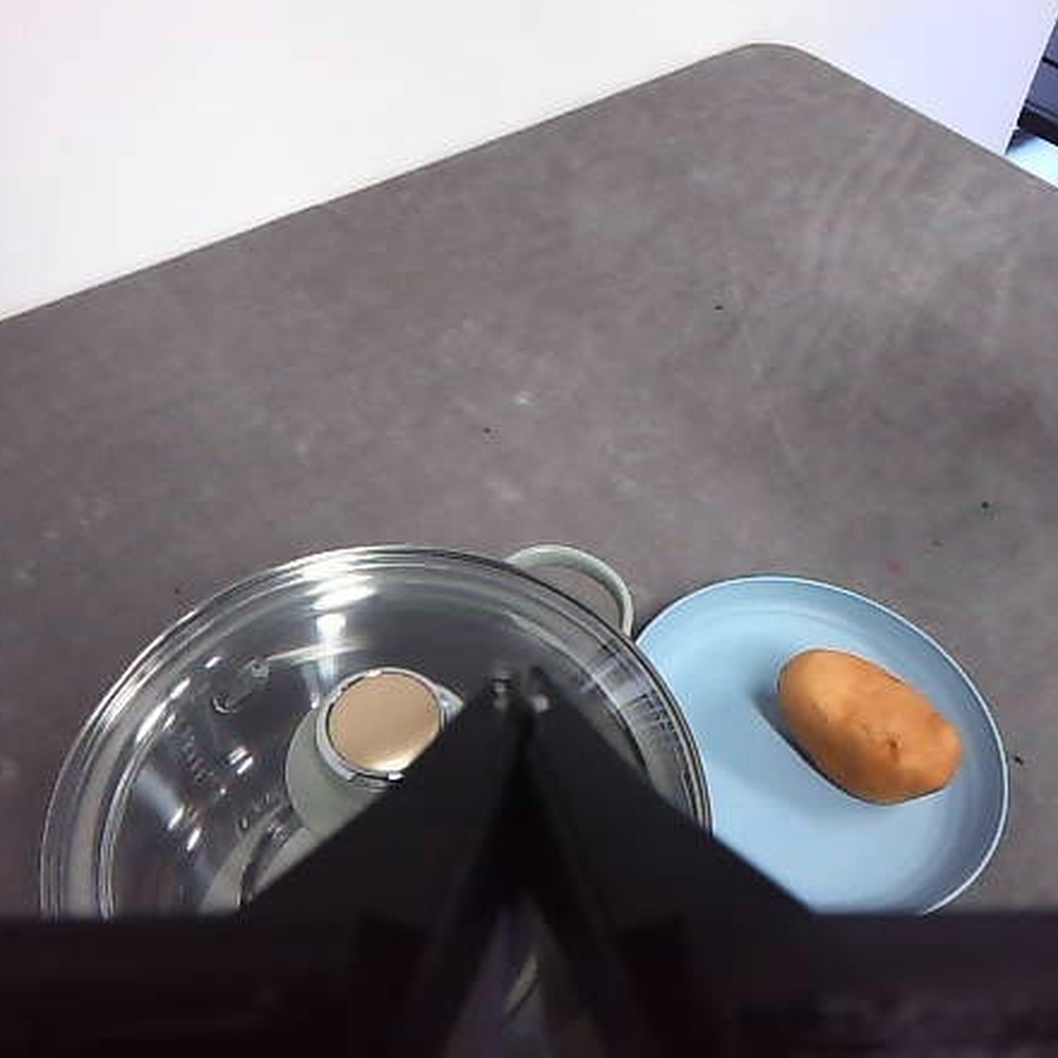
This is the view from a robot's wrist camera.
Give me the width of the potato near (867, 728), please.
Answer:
59 millimeters
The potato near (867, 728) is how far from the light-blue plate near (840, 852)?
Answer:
66 millimeters
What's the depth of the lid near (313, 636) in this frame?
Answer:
481 millimeters
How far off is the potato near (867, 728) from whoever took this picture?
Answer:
533 millimeters
